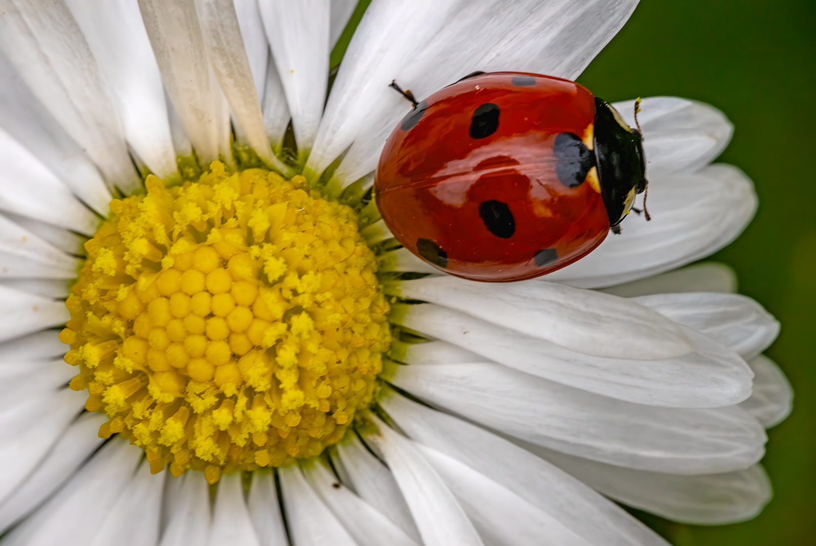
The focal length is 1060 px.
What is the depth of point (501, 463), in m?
0.029
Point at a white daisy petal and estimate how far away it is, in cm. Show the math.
Pixel: (589, 419)
Edges: (390, 380), (759, 455)
Size in the image = √((759 − 390)² + (455 − 380)²) = 377 px
Actual size ≈ 1.0 cm
Distance from the camera = focal length × actual size ÷ size in the image = 1060 × 1.0 ÷ 377 = 2.8 cm
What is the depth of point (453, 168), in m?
0.027
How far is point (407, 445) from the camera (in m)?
0.030
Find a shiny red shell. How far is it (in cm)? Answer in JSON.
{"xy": [492, 179], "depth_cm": 2.7}
